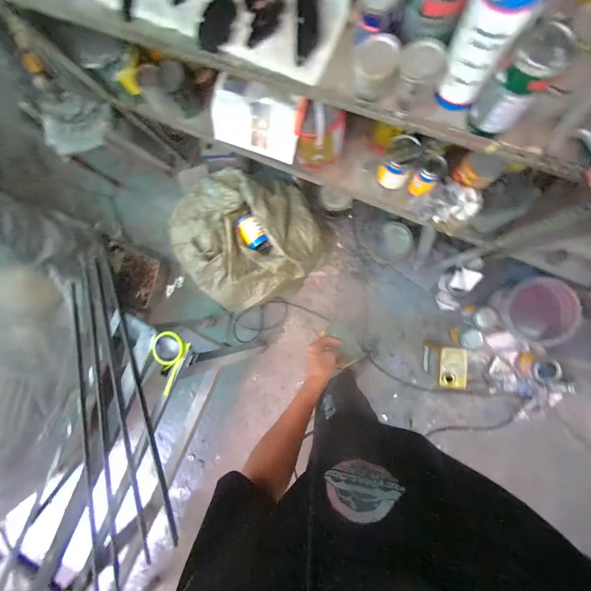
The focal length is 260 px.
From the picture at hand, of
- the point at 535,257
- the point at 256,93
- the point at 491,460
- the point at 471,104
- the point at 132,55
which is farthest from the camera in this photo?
the point at 491,460

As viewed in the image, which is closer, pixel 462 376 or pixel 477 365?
pixel 462 376

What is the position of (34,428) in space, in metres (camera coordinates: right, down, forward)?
(-1.093, 0.558, 1.074)

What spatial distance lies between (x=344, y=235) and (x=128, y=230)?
1.37 metres

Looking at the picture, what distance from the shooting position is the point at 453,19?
38.0 centimetres

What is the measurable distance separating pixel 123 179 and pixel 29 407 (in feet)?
4.18

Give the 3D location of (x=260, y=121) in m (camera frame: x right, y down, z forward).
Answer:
(-0.102, -0.510, 0.751)

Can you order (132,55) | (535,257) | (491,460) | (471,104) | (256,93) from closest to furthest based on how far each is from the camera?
(471,104)
(256,93)
(132,55)
(535,257)
(491,460)

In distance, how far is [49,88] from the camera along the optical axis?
1.07 meters

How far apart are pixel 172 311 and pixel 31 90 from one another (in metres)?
1.14

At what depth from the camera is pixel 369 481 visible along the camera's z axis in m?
0.28

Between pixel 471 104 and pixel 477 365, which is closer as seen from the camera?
pixel 471 104

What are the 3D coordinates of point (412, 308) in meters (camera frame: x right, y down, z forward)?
(0.593, 0.064, 1.298)

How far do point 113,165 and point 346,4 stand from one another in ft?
5.04

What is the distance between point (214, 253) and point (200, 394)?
2.016 feet

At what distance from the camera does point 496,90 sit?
1.280 ft

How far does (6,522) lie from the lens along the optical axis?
5.100 feet

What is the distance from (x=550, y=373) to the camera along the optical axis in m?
1.11

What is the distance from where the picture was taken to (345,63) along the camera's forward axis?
19.52 inches

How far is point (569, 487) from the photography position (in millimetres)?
1031

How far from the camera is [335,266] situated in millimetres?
1377

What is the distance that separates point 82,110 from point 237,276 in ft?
3.44

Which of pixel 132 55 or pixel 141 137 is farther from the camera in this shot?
pixel 141 137
